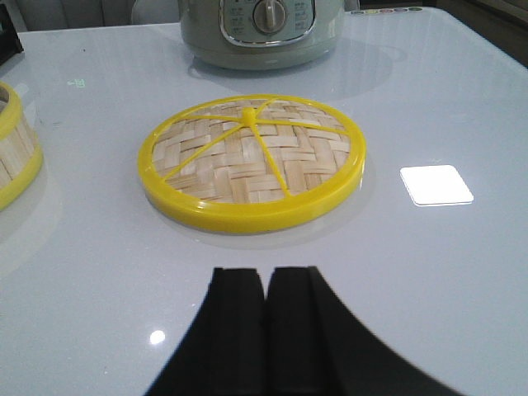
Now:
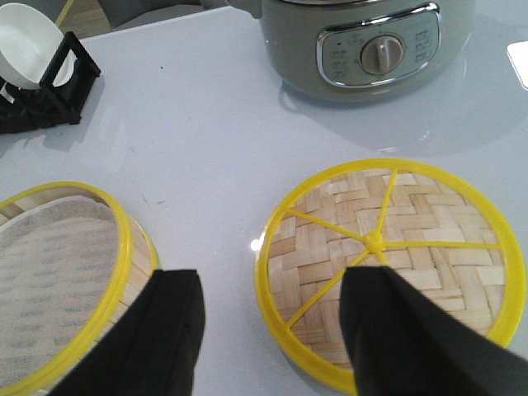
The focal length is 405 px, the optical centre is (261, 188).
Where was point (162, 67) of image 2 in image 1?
[84, 50]
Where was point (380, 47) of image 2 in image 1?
[268, 8]
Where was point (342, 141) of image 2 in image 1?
[237, 94]
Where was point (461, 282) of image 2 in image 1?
[315, 145]
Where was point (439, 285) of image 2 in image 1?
[297, 145]
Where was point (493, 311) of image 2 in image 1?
[338, 164]
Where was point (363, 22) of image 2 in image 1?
out of view
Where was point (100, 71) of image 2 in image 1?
[22, 49]
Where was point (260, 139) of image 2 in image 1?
[165, 91]
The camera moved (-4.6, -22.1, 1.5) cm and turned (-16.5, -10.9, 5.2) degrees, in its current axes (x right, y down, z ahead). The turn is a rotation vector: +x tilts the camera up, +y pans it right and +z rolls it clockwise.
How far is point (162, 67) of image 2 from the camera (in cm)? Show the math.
Same point in image 1: (84, 50)
Lens distortion: small
Without the rotation = (84, 50) rotated by (16.5, 10.9, -5.2) degrees = (134, -67)
Parallax in y = -67 − 67 = -134 px
Pixels from centre = -67 − 188 = -255 px
Depth = (focal length × move down − pixels from centre × move ahead) ÷ parallax = (405 × (-22.1) − (-255) × 1.5) ÷ (-134) = (-8950.5 − (-382.5)) ÷ (-134) = -8568 ÷ (-134) = 63.9 cm
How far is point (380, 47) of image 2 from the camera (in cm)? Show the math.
Same point in image 1: (268, 8)
Lens distortion: small
Without the rotation = (268, 8) rotated by (16.5, 10.9, -5.2) degrees = (330, -167)
Parallax in y = -167 − 47 = -214 px
Pixels from centre = -167 − 188 = -355 px
Depth = (focal length × move down − pixels from centre × move ahead) ÷ parallax = (405 × (-22.1) − (-355) × 1.5) ÷ (-214) = (-8950.5 − (-532.5)) ÷ (-214) = -8418 ÷ (-214) = 39.3 cm
